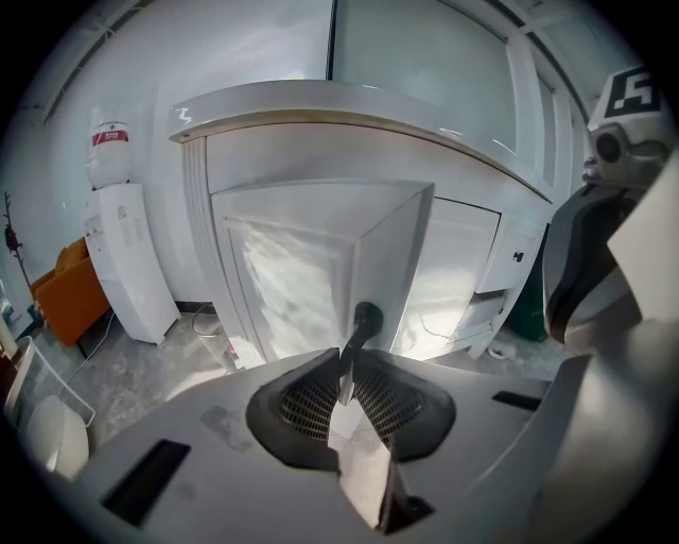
The z-distance from the camera to the white cabinet door located at column 301, row 272 is 26.5 cm.
The camera sees the spot at pixel column 417, row 306 at a depth of 35.5 cm.
The spot at pixel column 290, row 206 sits 20.8 cm from the camera.
The distance separating the white cabinet door located at column 301, row 272 and the spot at pixel column 350, row 160 is roughly 19.0 cm.
